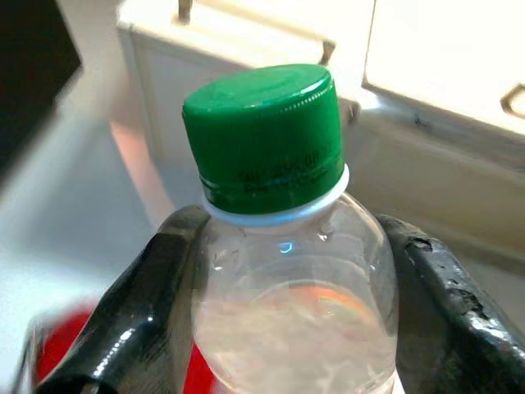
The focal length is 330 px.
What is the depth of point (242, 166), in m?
0.060
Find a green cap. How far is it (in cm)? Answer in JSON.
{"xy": [264, 136], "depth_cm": 5.8}
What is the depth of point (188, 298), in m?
0.074
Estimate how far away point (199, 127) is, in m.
0.062
